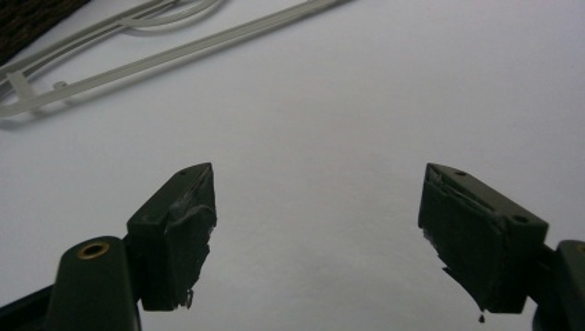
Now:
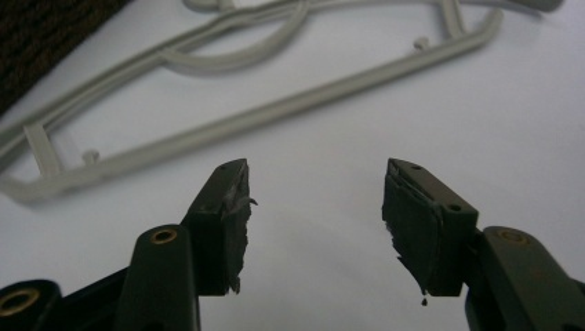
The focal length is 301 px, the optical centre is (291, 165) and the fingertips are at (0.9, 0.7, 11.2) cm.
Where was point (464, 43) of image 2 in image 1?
out of view
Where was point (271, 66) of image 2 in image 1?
[205, 24]
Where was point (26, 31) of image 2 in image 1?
[11, 7]
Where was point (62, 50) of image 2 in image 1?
[40, 28]
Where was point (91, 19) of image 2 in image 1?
[65, 5]
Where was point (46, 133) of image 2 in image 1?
[26, 80]
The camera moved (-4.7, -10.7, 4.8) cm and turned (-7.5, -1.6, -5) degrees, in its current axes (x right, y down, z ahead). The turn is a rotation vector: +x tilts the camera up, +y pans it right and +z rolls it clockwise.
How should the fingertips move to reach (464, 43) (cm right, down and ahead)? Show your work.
Same point in image 1: out of view, so can't triangulate
Depth by eye ≈ 21.1 cm
Right of the camera = (x - centre x) * depth / focal length = (464 - 291) * 21.1 / 301 = 12.1 cm
Down from the camera = (y - centre y) * depth / focal length = (43 - 165) * 21.1 / 301 = -8.6 cm
Offset = (right, down, depth) - fingertips = (12.1, -8.6, 21.1) - (0.9, 0.7, 11.2) = (11.2, -9.3, 9.9) cm
Would the fingertips close on that exact spot? no
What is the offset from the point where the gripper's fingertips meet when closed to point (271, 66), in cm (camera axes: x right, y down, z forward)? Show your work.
Same point in image 1: (205, 24)
Lens distortion: small
With the camera's turn undone = (205, 24) rotated by (7.5, 1.6, 5) degrees = (223, -34)
Disparity in y = -34 - 66 = -100 px
Pixels from centre = -34 - 165 = -199 px
Depth = (focal length * move down - pixels from centre * move ahead) / disparity = (301 * (-10.7) - (-199) * 4.8) / (-100) = (-3220.7 - (-955.2)) / (-100) = -2265.5 / (-100) = 22.7 cm
Right of the camera = (x - centre x) * depth / focal length = (271 - 291) * 22.7 / 301 = -1.5 cm
Down from the camera = (y - centre y) * depth / focal length = (66 - 165) * 22.7 / 301 = -7.5 cm
Offset = (right, down, depth) - fingertips = (-1.5, -7.5, 22.7) - (0.9, 0.7, 11.2) = (-2.4, -8.2, 11.5) cm
Would the fingertips close on that exact spot? no
